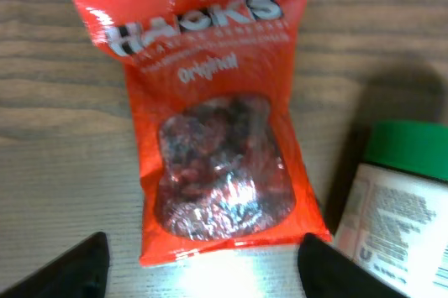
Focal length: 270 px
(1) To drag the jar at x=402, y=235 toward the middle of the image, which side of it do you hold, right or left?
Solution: left
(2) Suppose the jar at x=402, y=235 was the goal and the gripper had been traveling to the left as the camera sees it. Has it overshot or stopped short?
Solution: overshot
